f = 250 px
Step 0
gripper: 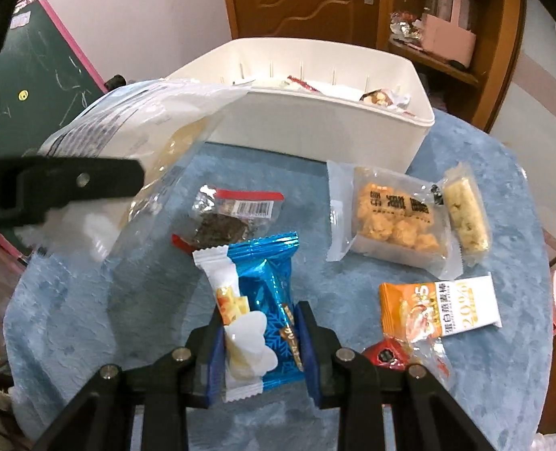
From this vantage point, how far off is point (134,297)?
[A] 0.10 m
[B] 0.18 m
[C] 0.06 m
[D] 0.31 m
B
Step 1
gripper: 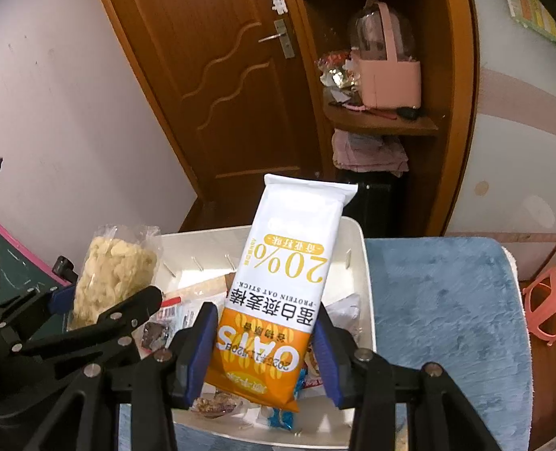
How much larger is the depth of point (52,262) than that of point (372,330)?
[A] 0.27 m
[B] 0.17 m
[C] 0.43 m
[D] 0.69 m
C
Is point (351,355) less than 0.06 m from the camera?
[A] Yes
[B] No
B
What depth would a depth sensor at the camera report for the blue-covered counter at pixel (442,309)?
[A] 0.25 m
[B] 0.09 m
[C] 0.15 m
A
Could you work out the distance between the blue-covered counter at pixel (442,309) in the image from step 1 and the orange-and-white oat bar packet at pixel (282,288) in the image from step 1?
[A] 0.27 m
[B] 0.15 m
A
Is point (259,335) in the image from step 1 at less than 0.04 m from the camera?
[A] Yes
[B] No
B
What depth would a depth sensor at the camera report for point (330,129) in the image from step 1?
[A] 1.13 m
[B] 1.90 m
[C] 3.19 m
A
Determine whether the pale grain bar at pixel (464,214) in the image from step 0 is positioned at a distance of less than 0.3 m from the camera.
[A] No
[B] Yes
B
